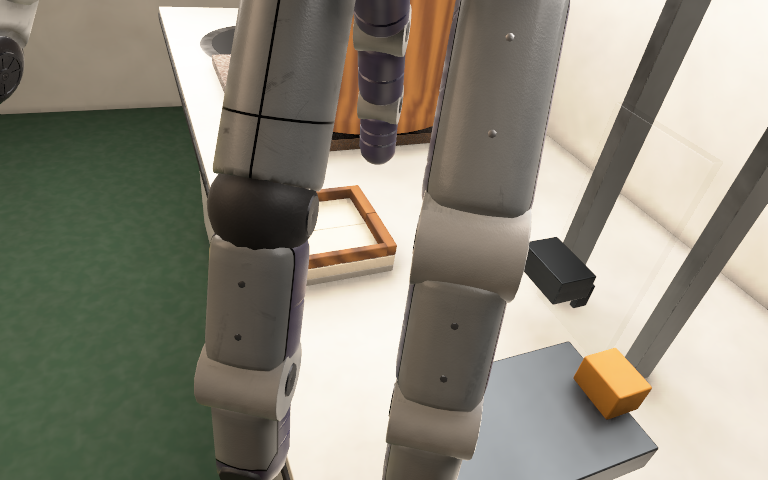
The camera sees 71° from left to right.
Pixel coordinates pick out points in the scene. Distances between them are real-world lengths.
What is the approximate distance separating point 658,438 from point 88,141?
3.008m

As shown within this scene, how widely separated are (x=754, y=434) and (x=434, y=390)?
0.830m

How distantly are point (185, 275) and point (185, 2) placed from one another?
1.702m

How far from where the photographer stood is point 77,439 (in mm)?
1581

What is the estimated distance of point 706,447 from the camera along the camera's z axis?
2.400ft

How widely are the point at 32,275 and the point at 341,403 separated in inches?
73.96

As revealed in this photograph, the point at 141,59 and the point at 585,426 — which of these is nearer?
the point at 585,426

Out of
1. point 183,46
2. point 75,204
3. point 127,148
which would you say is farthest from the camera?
point 127,148

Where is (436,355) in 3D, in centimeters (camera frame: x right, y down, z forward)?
(1.4, 3.1, 14.5)

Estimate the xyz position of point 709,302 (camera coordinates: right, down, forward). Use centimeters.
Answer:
(59.6, 11.4, 98.1)

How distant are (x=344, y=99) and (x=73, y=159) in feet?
7.045

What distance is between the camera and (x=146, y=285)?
2.101 meters

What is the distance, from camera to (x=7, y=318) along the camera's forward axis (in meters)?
1.891

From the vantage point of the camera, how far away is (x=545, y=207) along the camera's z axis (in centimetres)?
116.7

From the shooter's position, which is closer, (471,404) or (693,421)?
(471,404)

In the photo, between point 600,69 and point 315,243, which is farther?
point 600,69

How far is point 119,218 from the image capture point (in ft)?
7.875

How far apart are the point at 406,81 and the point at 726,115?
633mm

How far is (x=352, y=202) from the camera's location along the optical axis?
102.1 centimetres

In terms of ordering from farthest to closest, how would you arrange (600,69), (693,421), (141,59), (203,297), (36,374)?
(141,59) → (203,297) → (36,374) → (600,69) → (693,421)

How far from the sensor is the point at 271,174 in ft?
0.455

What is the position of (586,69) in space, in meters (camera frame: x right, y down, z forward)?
(0.492, -0.414, 1.301)

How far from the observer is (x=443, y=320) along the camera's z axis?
14.2 centimetres
